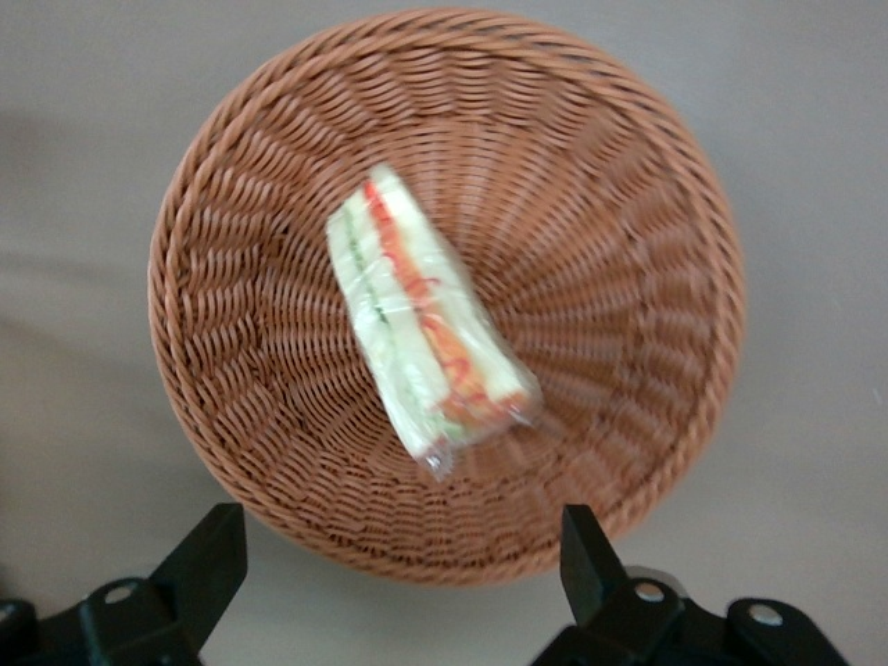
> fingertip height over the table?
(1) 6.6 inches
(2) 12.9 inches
(1) 6.6 inches
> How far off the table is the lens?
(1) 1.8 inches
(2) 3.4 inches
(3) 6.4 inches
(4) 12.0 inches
(4) 12.0 inches
